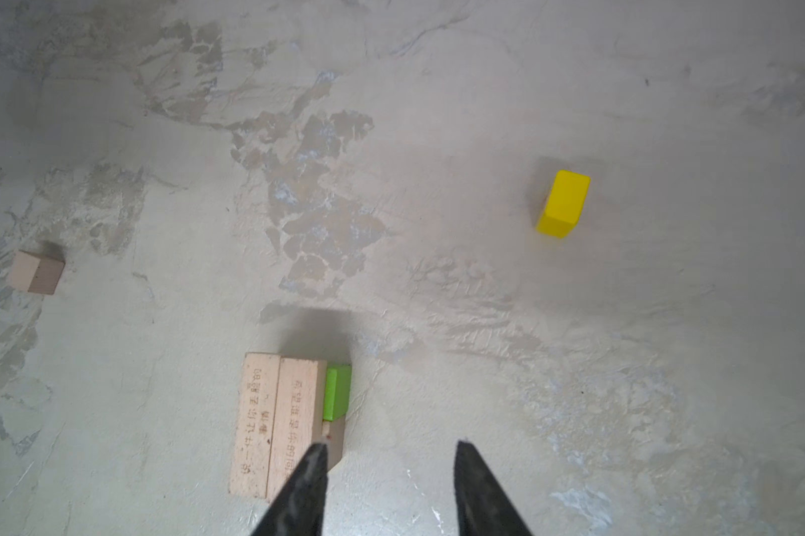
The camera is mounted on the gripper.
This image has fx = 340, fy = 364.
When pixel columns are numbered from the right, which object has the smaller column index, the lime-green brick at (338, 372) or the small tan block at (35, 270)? The lime-green brick.
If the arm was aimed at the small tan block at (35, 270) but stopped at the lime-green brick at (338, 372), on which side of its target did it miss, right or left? Right.
